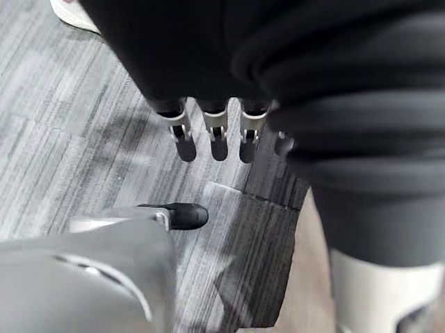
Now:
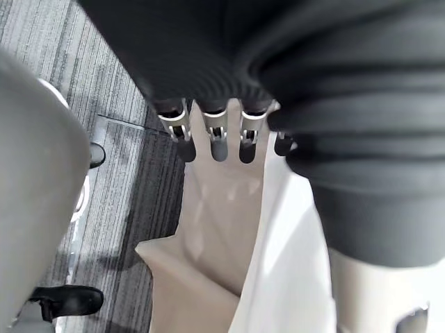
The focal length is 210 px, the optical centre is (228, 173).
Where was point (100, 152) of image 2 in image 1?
[204, 213]
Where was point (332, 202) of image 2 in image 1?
on the gripper
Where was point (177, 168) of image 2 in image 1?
[268, 235]
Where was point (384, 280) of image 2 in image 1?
on the gripper
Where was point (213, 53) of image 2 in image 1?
on the gripper
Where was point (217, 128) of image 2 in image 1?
on the gripper
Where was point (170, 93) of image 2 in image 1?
on the gripper
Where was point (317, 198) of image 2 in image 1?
on the gripper
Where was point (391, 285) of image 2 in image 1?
on the gripper
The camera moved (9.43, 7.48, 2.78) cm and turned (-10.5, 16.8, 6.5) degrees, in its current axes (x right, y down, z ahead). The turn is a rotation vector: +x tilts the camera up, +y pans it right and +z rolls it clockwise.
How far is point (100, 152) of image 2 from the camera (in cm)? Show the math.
Match in image 1: (204, 213)
Lens distortion: small
Without the rotation = (204, 213) rotated by (10.5, -16.8, -6.5) degrees = (142, 182)
Parallax in x = 142 - 100 = 42 px
Pixels from centre = 142 - 228 = -86 px
Depth = (focal length * move right - pixels from centre * move ahead) / parallax = (210 * 9.43 - (-86) * 2.78) / 42 = (1980.3 - (-239.08)) / 42 = 2219.38 / 42 = 52.8 cm
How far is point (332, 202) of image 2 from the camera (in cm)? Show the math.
Match in image 1: it moves with the camera, so can't triangulate
Estimated depth ~ 6.3 cm
